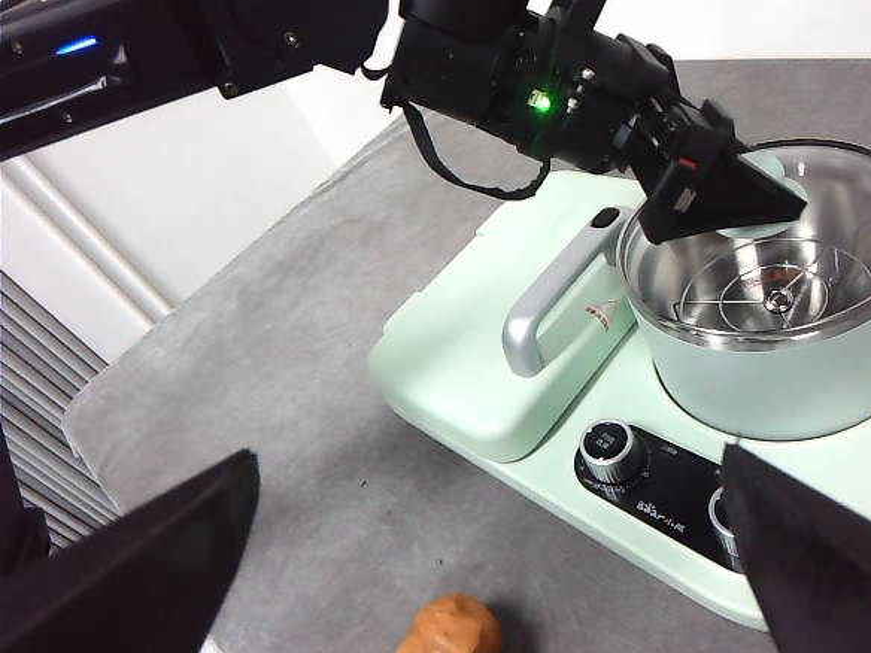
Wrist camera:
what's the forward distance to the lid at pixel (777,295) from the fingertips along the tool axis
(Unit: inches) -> About 10.1 in.
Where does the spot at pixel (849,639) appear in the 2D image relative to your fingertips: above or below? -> Below.
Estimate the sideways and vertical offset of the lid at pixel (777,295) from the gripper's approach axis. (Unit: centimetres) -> Right by 16.3 cm, down by 6.0 cm.
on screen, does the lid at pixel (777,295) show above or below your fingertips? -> Above.
